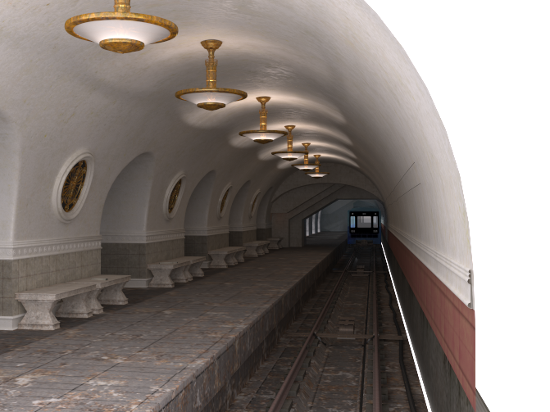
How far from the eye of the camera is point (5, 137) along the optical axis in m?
9.32

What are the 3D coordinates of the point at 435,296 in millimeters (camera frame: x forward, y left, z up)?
(7966, -1733, -983)

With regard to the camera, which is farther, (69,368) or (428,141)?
(69,368)

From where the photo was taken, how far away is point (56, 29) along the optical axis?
7.99 metres

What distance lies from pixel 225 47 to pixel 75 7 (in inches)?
122

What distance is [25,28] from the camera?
7580 mm

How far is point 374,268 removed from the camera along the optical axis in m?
33.1

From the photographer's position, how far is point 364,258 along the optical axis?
152ft

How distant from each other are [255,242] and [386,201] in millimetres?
5327

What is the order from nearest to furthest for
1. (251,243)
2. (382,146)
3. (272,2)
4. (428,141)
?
1. (428,141)
2. (272,2)
3. (382,146)
4. (251,243)

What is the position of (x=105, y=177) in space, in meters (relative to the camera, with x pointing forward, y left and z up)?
(12.88, 3.04, 0.51)

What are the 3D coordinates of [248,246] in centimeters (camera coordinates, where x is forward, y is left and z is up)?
(2780, 101, -154)

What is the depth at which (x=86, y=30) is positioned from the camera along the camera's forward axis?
624 cm

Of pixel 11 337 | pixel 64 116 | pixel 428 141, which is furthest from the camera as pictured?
pixel 64 116

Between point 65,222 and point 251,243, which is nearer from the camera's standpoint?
point 65,222

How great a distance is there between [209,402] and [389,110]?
4032 millimetres

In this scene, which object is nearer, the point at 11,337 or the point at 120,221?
the point at 11,337

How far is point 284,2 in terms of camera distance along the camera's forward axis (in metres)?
7.18

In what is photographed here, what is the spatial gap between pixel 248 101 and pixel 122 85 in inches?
190

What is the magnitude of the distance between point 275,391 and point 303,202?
972 inches

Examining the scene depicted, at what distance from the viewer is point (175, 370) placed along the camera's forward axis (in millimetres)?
7426

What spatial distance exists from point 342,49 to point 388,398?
5331mm

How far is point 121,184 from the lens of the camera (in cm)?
1572
